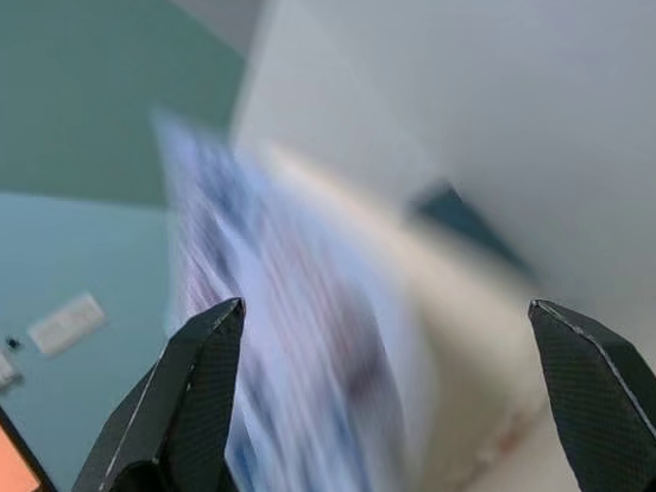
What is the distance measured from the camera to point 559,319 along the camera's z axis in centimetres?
9.7

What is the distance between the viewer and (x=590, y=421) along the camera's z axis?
0.08 meters

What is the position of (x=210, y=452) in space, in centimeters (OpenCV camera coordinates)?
(-2.0, 3.5, 8.3)

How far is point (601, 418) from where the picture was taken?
0.08 meters

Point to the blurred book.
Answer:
(290, 402)

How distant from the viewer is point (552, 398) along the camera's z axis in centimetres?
10.0

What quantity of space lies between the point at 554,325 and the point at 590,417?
0.02m

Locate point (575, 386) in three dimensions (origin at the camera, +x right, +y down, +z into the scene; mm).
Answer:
(47, 27, 88)

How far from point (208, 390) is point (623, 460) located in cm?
6.8

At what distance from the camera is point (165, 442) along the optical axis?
0.07 m

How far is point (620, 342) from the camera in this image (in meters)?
0.08

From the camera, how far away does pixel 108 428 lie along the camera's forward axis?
2.79 inches

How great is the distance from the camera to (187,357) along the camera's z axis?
8.1 cm
